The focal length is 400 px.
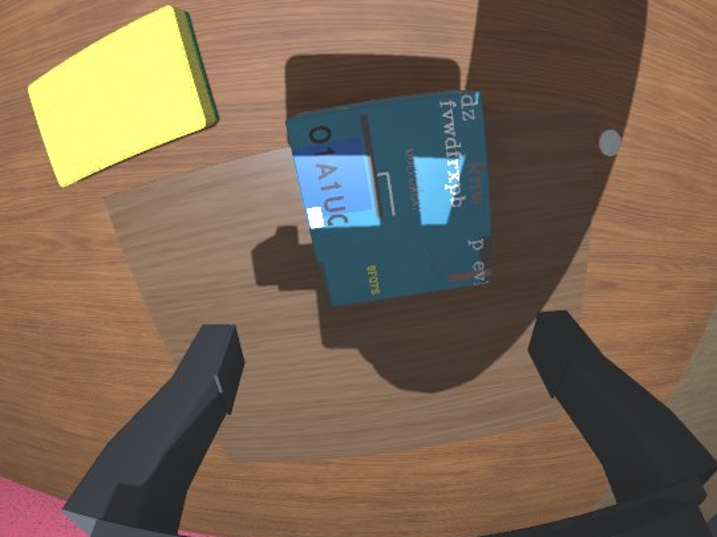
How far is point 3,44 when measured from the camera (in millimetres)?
171

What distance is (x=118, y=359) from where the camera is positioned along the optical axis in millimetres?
294

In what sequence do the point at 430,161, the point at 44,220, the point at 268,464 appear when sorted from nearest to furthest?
the point at 430,161 → the point at 44,220 → the point at 268,464

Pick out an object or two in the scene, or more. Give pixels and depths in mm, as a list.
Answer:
- sponge (124, 96): 179 mm
- box (396, 194): 191 mm
- coin (610, 142): 218 mm

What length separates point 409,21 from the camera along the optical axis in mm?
191

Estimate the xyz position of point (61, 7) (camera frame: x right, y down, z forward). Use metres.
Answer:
(-0.192, -0.174, 0.168)

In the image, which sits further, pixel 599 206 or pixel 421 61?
pixel 599 206

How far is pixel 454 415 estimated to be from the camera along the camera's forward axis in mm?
322

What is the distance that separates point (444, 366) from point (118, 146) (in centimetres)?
27.2

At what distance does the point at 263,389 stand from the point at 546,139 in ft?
0.91

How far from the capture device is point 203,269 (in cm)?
25.5

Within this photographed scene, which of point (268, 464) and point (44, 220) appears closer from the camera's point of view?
point (44, 220)

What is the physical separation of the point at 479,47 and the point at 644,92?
12.5 cm

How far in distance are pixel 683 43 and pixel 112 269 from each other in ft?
1.48

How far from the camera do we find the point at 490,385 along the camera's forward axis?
30.7 centimetres

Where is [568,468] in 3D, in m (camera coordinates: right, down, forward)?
(0.249, 0.232, 0.379)

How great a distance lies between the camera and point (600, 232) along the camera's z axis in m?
0.25

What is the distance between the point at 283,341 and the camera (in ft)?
0.93
